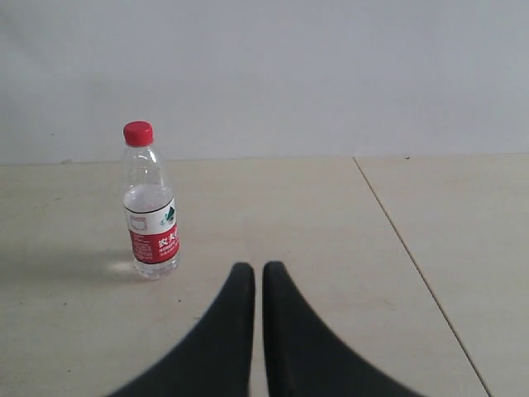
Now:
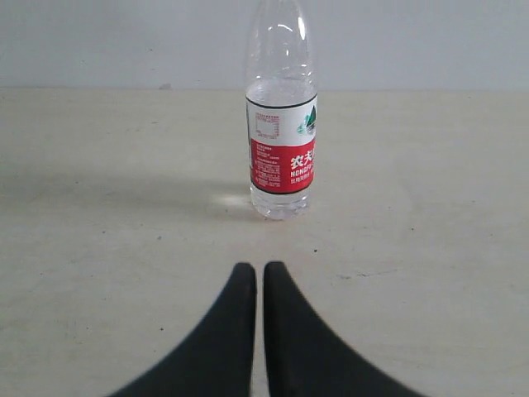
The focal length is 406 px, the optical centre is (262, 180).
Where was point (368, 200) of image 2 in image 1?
[220, 257]
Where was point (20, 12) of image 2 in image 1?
out of view
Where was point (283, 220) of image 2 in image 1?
[159, 279]
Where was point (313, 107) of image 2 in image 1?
[170, 207]
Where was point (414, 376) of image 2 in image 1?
hidden
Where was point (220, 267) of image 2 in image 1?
[111, 321]
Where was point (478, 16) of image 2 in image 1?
[303, 109]
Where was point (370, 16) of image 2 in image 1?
[228, 109]
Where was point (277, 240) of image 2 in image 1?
[153, 295]
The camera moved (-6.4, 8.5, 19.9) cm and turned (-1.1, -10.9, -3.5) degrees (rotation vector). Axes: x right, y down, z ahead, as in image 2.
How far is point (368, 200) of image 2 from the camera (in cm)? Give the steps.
Same point in image 1: (220, 257)
Lens distortion: small
Without the rotation = (220, 257) rotated by (1.1, 10.9, 3.5) degrees = (293, 248)
Parallax in x = 293 − 368 = -75 px
Pixels from centre = 293 − 262 = 31 px
Depth = (focal length × move right − pixels from centre × move ahead) ÷ parallax = (406 × (-6.4) − 31 × 19.9) ÷ (-75) = (-2598.4 − 616.9) ÷ (-75) = -3215.3 ÷ (-75) = 42.9 cm
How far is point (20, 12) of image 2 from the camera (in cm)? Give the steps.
Same point in image 1: out of view, so can't triangulate
Depth ≈ 64.4 cm
